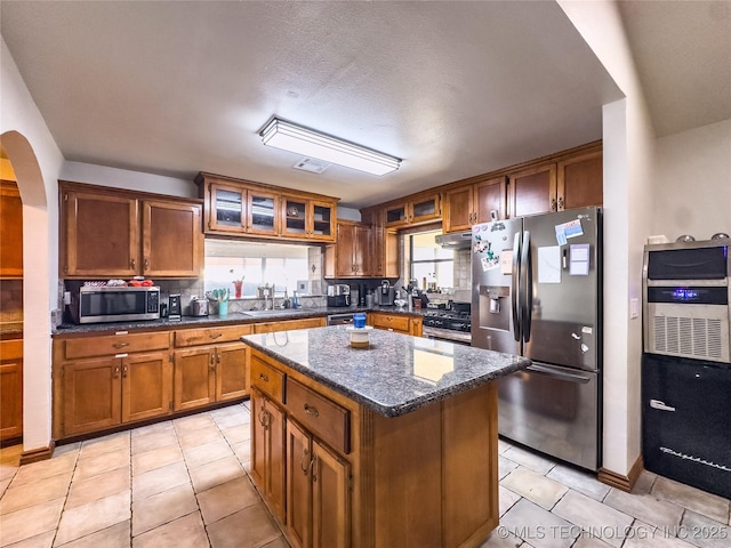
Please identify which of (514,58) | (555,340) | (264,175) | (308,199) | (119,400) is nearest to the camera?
(514,58)

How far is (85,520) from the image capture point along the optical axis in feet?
5.96

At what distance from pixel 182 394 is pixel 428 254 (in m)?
3.36

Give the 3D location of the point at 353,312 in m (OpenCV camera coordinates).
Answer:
(-0.15, 0.49, 4.25)

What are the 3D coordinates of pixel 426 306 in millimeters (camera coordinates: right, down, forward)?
(826, 440, 4469)

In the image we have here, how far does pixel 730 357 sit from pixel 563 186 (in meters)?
1.57

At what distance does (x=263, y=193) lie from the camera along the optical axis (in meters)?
3.79

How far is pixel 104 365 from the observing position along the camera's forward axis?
2.77 meters

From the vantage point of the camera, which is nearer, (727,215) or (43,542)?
(43,542)

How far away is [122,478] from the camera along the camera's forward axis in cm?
219

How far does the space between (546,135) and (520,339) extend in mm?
1566

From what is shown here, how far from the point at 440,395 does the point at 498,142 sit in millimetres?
2265

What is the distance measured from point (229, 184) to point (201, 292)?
1.25m

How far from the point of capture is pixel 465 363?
150 centimetres

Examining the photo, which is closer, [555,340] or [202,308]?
[555,340]

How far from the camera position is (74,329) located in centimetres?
267

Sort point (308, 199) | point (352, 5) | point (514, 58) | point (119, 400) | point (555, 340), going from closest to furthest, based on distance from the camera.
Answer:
point (352, 5)
point (514, 58)
point (555, 340)
point (119, 400)
point (308, 199)

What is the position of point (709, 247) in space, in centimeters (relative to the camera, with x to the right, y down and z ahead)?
(213, -17, 204)

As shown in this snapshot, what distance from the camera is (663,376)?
219 cm

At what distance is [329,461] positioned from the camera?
1266 millimetres

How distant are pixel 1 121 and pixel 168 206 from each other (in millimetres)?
1722

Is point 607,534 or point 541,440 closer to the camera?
point 607,534

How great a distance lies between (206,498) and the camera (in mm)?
1987
